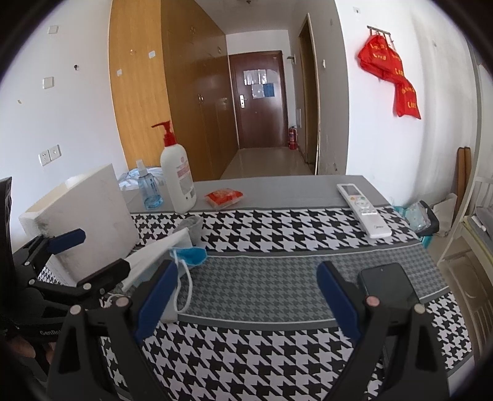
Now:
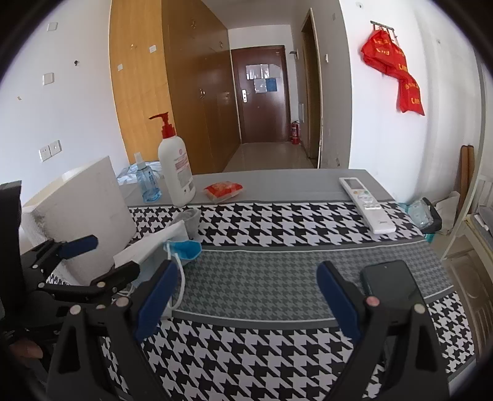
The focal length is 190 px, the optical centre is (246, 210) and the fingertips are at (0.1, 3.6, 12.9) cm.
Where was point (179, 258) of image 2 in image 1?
[186, 264]
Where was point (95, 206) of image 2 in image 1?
[99, 213]
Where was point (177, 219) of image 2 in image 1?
[180, 226]
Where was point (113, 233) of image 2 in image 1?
[117, 240]
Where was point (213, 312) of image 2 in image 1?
[218, 316]
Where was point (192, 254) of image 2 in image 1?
[197, 260]
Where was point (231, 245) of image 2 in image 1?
[233, 251]
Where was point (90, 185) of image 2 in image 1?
[95, 193]
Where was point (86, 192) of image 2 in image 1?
[91, 200]
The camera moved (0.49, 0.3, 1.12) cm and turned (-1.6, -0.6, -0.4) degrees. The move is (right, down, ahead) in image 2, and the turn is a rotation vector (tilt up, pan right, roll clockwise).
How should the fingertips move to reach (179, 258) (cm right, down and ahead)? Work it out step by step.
In image 1: (186, 264)
Lens distortion: small
With the camera's turn undone = (186, 264) rotated by (1.6, 0.6, 0.4) degrees = (188, 258)
Parallax in x = 188 - 179 = 9 px, too small to triangulate
Estimated depth: about 17.6 cm
Right of the camera: about -6.7 cm
Down from the camera: about 4.8 cm
From the fingertips = (right, down, depth) - fingertips = (-6.7, 4.8, 17.6) - (0.1, 3.6, 12.9) = (-6.8, 1.2, 4.7) cm
Between the fingers? no
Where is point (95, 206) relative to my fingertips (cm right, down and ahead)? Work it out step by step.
In image 1: (99, 213)
Lens distortion: too large to triangulate
Estimated depth: about 22.0 cm
Right of the camera: about -23.1 cm
Down from the camera: about -0.6 cm
From the fingertips = (right, down, depth) - fingertips = (-23.1, -0.6, 22.0) - (0.1, 3.6, 12.9) = (-23.2, -4.2, 9.1) cm
Between the fingers? no
